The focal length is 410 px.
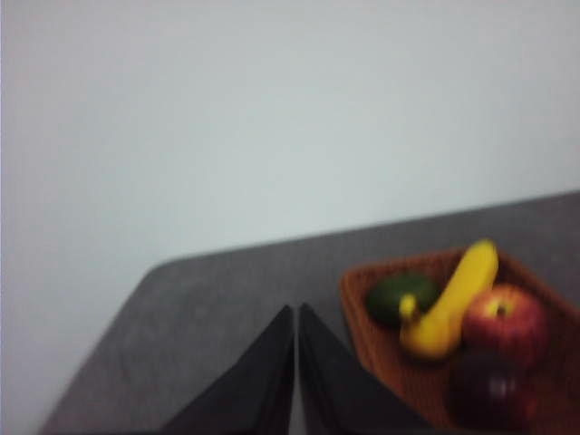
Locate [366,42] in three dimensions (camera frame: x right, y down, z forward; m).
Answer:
(0.112, -0.283, 0.664)

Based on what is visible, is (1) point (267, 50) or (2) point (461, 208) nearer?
(1) point (267, 50)

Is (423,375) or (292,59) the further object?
(292,59)

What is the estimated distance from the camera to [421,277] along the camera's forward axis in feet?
1.483

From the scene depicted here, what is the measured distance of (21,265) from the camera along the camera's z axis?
75.0cm

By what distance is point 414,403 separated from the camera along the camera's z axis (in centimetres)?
35.6

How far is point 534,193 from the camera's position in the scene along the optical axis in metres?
0.786

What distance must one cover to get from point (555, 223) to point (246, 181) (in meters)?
0.513

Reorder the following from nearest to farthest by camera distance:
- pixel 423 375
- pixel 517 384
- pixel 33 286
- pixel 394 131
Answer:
pixel 517 384
pixel 423 375
pixel 394 131
pixel 33 286

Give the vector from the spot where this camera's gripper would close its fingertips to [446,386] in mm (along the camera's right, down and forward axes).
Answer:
(132, 120, 245)

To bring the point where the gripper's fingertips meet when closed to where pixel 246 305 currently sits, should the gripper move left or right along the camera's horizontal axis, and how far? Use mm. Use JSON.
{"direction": "left", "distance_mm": 72}

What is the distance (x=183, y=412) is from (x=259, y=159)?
662 mm

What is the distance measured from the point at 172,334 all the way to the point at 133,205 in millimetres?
286

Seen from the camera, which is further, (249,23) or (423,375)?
(249,23)

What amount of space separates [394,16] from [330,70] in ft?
0.419

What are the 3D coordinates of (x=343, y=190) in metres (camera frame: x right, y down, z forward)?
(0.086, -0.050, 0.752)

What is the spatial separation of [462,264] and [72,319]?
2.357ft

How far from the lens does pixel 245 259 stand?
0.734 meters

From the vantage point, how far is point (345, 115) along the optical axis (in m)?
0.702

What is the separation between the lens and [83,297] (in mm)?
783

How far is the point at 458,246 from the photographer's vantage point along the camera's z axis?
2.113ft

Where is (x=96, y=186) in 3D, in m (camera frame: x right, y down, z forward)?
(-0.345, -0.055, 0.713)

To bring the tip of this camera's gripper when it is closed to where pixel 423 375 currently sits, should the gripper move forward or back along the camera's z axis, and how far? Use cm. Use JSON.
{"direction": "forward", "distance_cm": 26.2}

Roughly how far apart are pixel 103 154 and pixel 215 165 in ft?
0.603

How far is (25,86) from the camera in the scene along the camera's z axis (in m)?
0.645

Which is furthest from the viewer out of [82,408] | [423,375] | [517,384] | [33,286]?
[33,286]

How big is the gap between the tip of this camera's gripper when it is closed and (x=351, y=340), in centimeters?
36.7
